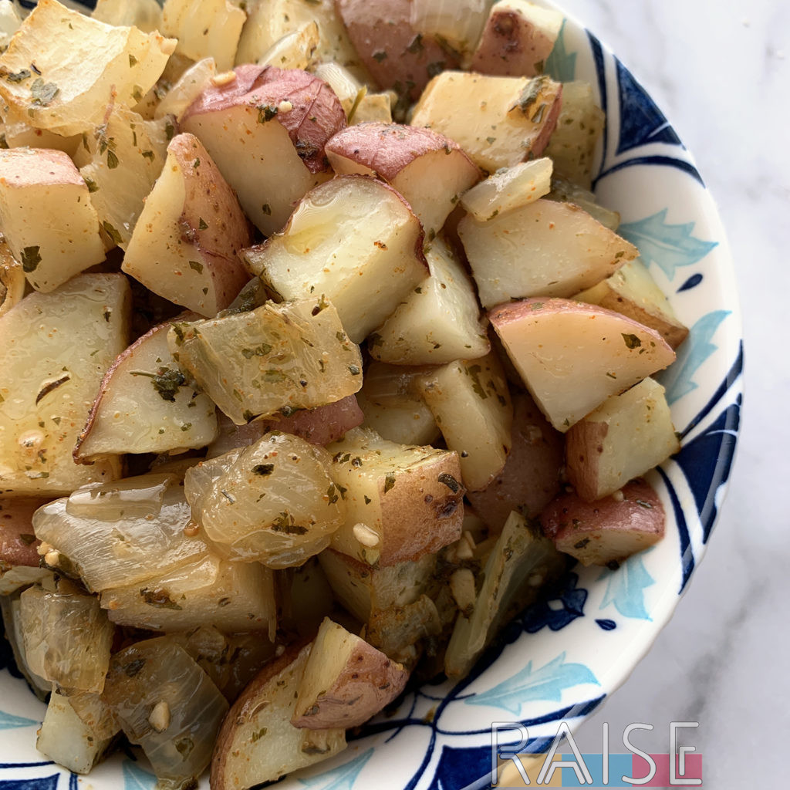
<question>If you measured straight from the translucent onion slice seen at (122,530) to the golden brown potato piece seen at (576,354) with a ruler, what would you get?</question>
<answer>About 8.6 cm</answer>
<question>how far away is pixel (645,276) from the camera in this shot</question>
<answer>About 23.9 cm</answer>
<question>how far pixel (50,648) from pixel (645,276)</question>
<answer>About 13.7 cm</answer>
<question>Give the depth of pixel (50,648) relative to the camera.</question>
<answer>About 19.8 cm</answer>
<question>Quick one: depth of the translucent onion slice seen at (122,530)?</question>
<answer>About 19.8 cm</answer>
<question>Let me check the distance from pixel (241,113) to pixel (268,536).</question>
<answer>About 7.6 cm</answer>
<question>What's the distance from my viewpoint to the golden brown potato piece seen at (576,354)?</question>
<answer>About 21.0 cm</answer>
